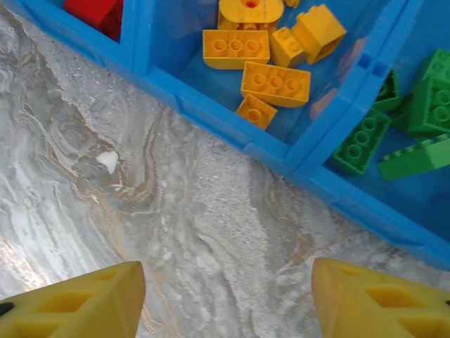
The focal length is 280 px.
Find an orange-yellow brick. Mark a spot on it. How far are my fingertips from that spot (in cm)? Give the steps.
Where the fingertips would meet: pixel (229, 273), depth ≈ 9.3 cm
Orange-yellow brick: pixel (256, 112), depth ≈ 25.4 cm
Forward = object depth - fingertip depth = 25.4 - 9.3 = 16.1 cm
Right of the fingertips ≈ 2.8 cm
Down from the fingertips ≈ -8.8 cm
Straight-line distance = sqrt(forward^2 + right^2 + down^2) = sqrt(16.1^2 + 2.8^2 + (-8.8)^2) = 18.6 cm
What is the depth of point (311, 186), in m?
0.22
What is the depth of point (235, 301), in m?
0.24
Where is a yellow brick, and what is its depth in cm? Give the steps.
Position in the image: (283, 87)
Edge pixels: (242, 80), (308, 91)
Apparent span = sqrt((308 - 242)^2 + (91 - 80)^2) = 67 px
Physical span ≈ 6.4 cm
Distance = focal length * physical span / apparent span = 280 * 6.4 / 67 = 26.7 cm
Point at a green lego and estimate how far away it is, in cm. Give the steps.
Position in the image: (425, 156)
Edge pixels: (412, 146), (421, 172)
Apparent span = sqrt((421 - 412)^2 + (172 - 146)^2) = 28 px
Physical span ≈ 2.3 cm
Distance = focal length * physical span / apparent span = 280 * 2.3 / 28 = 23.0 cm
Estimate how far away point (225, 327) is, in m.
0.24
